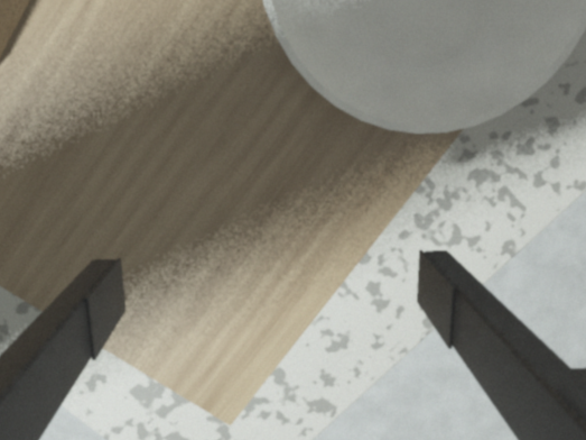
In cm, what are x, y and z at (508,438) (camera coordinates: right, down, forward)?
(53.8, 54.5, 132.4)

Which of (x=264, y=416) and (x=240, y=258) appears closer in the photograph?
(x=240, y=258)

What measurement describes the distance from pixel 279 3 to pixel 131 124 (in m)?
0.081

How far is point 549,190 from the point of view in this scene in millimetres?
247

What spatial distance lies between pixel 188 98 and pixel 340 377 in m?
0.152

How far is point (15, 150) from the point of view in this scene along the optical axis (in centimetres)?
22.2

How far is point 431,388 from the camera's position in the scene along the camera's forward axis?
127.4cm

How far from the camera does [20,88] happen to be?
21.6 cm

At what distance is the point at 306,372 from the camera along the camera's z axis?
0.258m

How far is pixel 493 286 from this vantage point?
122.5cm

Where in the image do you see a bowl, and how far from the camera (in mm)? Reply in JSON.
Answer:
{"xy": [429, 24], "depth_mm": 220}

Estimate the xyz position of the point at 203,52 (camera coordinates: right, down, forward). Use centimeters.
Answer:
(-3.8, -7.1, 21.9)

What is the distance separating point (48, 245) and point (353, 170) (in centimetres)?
14.2

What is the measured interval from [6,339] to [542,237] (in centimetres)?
119.6

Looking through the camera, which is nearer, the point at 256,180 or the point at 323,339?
the point at 256,180

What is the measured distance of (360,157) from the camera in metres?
0.235

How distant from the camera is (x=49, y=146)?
22.3cm

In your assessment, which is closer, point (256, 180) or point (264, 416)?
point (256, 180)
